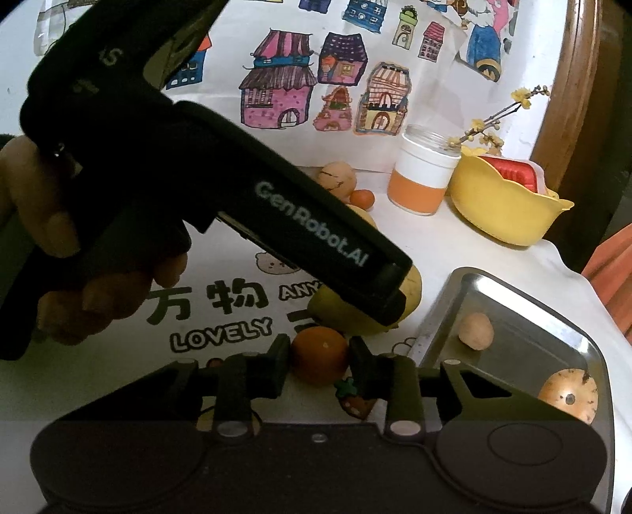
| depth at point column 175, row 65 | 0.104 m |
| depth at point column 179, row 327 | 0.169 m |
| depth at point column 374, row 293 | 0.088 m |
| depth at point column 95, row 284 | 0.081 m |
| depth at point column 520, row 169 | 0.314 m |
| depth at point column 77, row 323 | 0.083 m |
